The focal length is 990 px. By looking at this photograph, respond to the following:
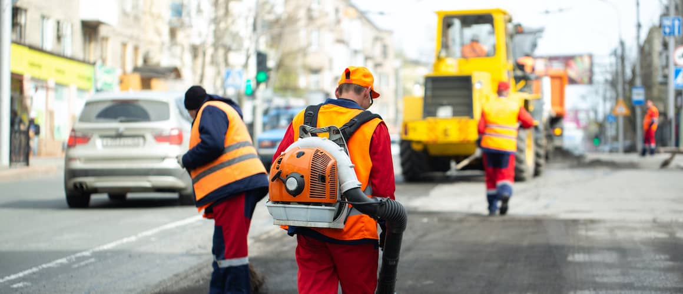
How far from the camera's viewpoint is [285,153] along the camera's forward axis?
176 inches

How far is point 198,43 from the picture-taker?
167 ft

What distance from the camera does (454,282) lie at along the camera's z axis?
7340mm

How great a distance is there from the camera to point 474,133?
18.2 meters

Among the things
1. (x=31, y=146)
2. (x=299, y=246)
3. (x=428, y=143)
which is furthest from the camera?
(x=31, y=146)

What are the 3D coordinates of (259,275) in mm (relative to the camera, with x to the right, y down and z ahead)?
(-586, 917, 7074)

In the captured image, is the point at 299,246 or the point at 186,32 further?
the point at 186,32

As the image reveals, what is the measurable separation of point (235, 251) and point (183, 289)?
1175 mm

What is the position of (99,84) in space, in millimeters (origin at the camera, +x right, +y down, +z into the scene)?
(-9561, -2457, 39250)

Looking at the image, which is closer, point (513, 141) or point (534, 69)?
point (513, 141)

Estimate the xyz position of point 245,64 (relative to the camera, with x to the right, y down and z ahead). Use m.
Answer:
(-3.72, -3.18, 38.38)

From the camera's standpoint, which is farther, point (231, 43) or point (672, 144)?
point (231, 43)

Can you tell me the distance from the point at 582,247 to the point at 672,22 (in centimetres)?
2474

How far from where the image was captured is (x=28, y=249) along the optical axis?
9.34 metres

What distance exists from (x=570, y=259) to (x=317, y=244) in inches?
168

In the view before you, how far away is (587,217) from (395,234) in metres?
7.87

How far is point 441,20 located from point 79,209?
907 centimetres

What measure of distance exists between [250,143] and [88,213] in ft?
22.4

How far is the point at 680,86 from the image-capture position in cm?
2842

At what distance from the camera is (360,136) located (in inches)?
181

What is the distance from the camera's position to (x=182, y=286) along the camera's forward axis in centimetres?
724

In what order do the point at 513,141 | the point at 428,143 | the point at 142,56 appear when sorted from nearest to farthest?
the point at 513,141 → the point at 428,143 → the point at 142,56

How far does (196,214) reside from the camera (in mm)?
12664
